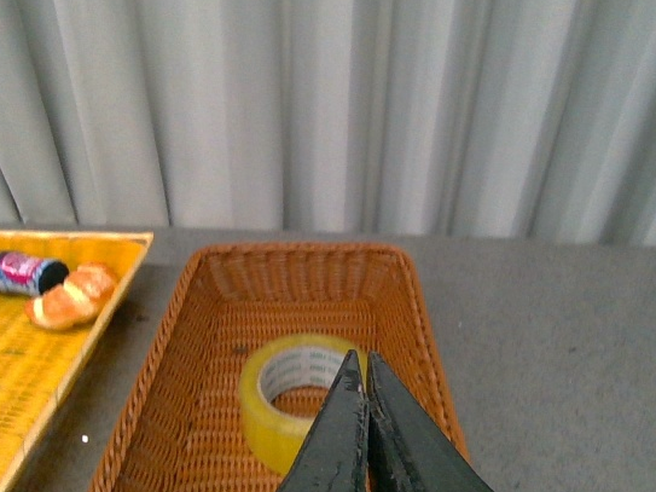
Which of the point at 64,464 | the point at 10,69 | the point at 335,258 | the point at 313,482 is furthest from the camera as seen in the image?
the point at 10,69

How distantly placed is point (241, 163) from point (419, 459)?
635 mm

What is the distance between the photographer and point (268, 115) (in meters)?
0.647

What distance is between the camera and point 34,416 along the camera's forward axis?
410 millimetres

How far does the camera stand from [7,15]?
1.889ft

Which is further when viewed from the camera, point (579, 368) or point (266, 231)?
point (266, 231)

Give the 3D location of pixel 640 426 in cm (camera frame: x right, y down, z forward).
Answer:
(28.1, 16.2, 43.7)

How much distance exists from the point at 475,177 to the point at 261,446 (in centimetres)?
52.0

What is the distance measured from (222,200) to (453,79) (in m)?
0.359

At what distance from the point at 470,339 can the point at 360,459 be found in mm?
491

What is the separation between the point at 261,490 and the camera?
14.04 inches

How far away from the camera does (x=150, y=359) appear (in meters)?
0.395

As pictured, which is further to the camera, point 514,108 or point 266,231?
point 266,231

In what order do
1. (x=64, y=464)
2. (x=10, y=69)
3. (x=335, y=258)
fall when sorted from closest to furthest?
(x=64, y=464) < (x=335, y=258) < (x=10, y=69)

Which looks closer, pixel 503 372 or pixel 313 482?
pixel 313 482

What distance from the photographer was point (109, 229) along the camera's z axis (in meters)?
0.726

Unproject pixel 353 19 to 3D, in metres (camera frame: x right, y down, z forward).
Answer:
(0.030, -0.271, 0.580)

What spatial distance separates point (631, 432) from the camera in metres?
0.430

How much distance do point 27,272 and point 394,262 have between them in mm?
415

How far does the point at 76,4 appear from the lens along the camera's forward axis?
0.549 meters

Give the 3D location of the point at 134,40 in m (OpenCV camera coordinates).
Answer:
(-0.244, -0.259, 0.598)

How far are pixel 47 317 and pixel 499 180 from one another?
60.2 centimetres

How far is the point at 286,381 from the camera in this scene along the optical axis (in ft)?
1.416
